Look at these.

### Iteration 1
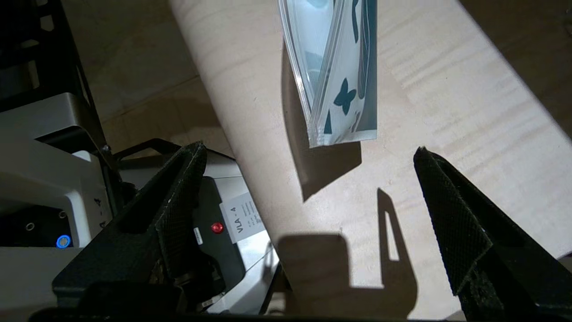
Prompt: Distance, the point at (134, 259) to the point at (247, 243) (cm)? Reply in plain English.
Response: The direct distance between the point at (134, 259) and the point at (247, 243) works out to 66.0 centimeters.

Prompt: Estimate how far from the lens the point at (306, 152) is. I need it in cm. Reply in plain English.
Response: Seen from the camera, the point at (306, 152) lies at a depth of 20.1 centimeters.

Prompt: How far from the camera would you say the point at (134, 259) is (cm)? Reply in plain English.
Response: The camera depth at the point at (134, 259) is 6.6 centimeters.


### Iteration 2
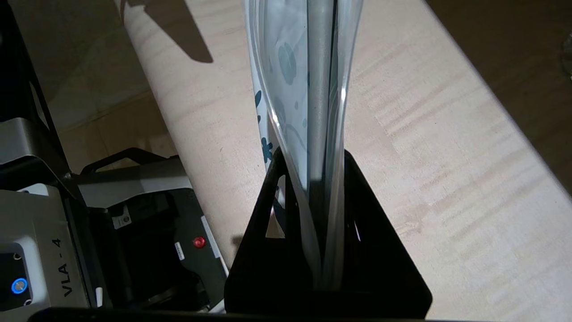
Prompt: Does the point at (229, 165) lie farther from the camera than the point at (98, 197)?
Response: no

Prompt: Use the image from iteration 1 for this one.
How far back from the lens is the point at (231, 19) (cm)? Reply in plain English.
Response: Judging by eye, the point at (231, 19) is 23.5 centimeters from the camera.

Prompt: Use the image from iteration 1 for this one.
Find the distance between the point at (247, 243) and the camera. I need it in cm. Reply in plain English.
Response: The point at (247, 243) has a depth from the camera of 69.9 centimeters.


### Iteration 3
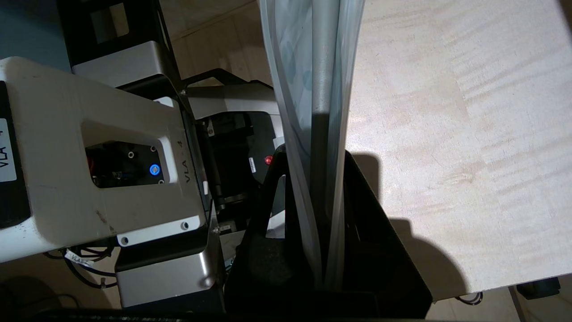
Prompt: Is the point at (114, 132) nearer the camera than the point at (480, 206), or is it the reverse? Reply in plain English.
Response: Comparing how far the point at (114, 132) and the point at (480, 206) are from the camera, the nearer is the point at (480, 206).

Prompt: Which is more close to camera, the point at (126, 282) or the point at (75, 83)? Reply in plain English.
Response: Of the two, the point at (126, 282) and the point at (75, 83), the one nearest the camera is the point at (75, 83).

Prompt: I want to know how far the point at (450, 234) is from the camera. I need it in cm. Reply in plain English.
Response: The range from the camera to the point at (450, 234) is 22.0 centimeters.

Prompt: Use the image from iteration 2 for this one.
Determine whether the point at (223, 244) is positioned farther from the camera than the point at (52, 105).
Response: no

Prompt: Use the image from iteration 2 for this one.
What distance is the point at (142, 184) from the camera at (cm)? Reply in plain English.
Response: Looking through the camera, the point at (142, 184) is about 72.2 centimeters away.

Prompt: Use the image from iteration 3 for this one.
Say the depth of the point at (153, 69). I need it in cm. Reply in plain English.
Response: The distance from the camera to the point at (153, 69) is 42.0 centimeters.

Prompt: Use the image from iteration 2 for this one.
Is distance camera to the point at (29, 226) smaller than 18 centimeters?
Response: no

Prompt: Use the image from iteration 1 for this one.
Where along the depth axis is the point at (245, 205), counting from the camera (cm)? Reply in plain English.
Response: The point at (245, 205) sits 72.3 centimeters from the camera.

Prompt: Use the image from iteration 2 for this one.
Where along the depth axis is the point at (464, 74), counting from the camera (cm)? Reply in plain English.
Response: Along the camera's viewing axis, the point at (464, 74) is 19.9 centimeters out.

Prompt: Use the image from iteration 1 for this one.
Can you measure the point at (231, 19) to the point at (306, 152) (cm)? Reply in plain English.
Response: The direct distance between the point at (231, 19) and the point at (306, 152) works out to 13.0 centimeters.

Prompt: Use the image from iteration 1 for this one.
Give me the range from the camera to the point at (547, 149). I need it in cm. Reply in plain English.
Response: The distance between the camera and the point at (547, 149) comes out to 19.3 centimeters.

